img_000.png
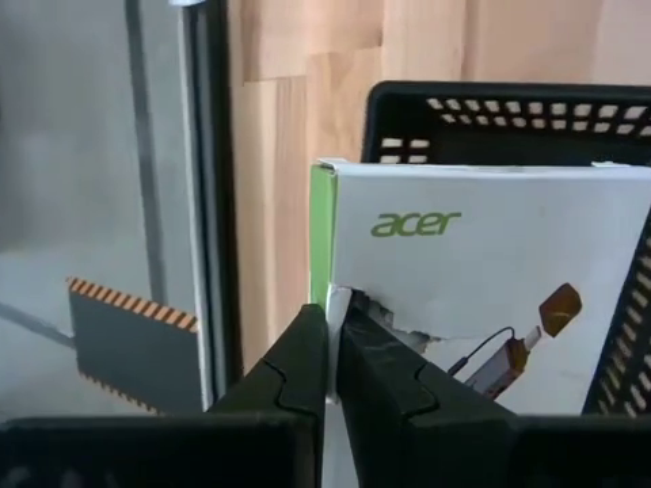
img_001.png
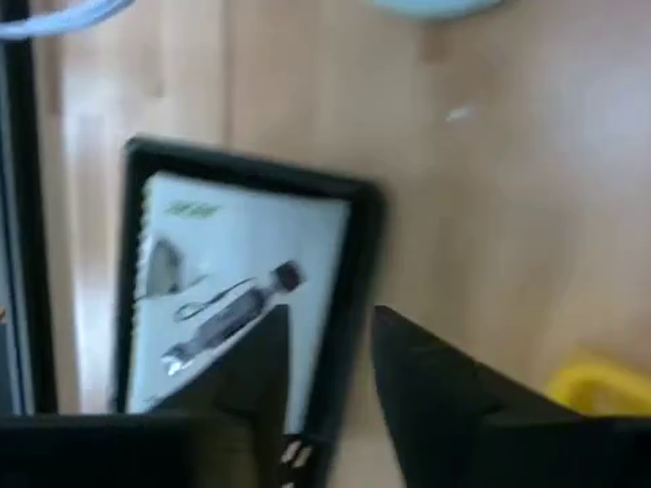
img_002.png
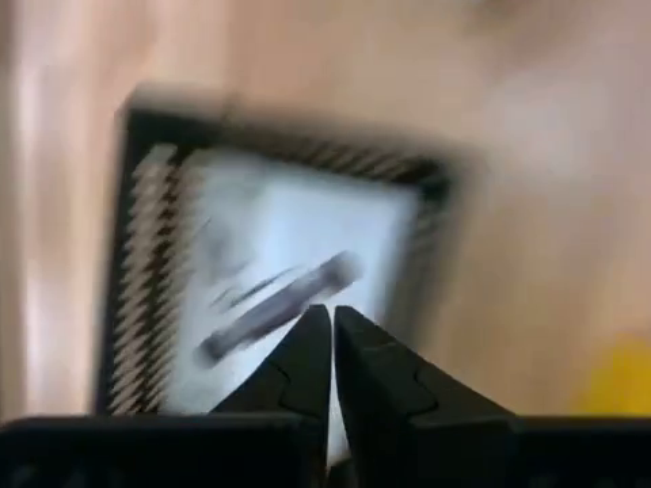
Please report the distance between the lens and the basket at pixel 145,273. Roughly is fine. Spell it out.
Two hundred fifty-six millimetres

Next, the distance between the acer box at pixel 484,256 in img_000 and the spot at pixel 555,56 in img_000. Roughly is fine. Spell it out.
One hundred sixty-two millimetres

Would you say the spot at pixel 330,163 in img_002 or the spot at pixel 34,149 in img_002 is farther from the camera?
The spot at pixel 34,149 in img_002

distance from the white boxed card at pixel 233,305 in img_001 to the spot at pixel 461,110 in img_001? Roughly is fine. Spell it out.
One hundred sixty-three millimetres

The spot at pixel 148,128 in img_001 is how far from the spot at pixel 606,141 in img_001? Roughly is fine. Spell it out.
Two hundred sixty-seven millimetres

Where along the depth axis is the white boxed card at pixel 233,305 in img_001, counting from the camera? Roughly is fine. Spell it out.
Two hundred fifty-eight millimetres

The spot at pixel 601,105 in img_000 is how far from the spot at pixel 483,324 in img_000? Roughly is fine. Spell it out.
One hundred eleven millimetres

